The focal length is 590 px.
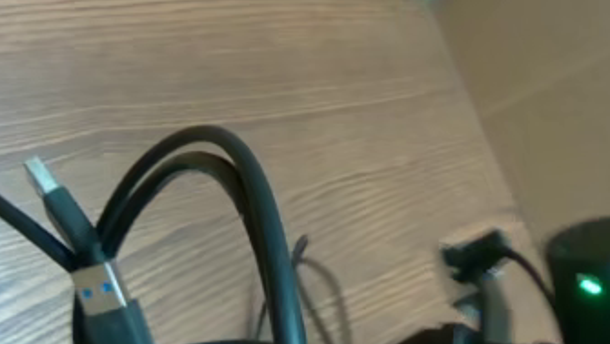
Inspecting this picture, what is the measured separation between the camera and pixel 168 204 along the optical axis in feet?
1.771

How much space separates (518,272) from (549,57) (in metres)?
0.324

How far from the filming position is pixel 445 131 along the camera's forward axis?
897mm

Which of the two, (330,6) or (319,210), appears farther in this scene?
(330,6)

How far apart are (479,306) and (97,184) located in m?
0.323

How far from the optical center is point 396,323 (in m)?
0.676

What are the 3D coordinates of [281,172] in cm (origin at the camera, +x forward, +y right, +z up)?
(64.5, -2.6, -0.1)

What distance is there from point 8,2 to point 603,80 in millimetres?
750

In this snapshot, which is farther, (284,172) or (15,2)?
(284,172)

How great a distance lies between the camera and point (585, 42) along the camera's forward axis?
0.855 meters

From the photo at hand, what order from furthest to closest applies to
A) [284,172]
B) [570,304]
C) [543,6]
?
[543,6] > [284,172] > [570,304]

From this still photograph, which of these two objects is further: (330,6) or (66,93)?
(330,6)

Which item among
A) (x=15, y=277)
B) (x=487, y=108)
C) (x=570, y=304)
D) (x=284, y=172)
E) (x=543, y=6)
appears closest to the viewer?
(x=570, y=304)

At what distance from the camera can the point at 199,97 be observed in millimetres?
610

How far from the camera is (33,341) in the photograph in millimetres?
421

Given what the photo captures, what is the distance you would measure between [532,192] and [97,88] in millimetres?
689

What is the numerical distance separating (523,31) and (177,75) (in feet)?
1.846

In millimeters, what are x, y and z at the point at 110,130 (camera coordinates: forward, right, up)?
(530, -172, 36)

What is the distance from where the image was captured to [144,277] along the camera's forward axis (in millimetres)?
498

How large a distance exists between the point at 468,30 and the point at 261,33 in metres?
0.412

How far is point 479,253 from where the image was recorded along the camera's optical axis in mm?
375

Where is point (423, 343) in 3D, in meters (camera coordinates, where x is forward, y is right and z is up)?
(0.352, 0.072, -0.105)

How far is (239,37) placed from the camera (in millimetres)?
680
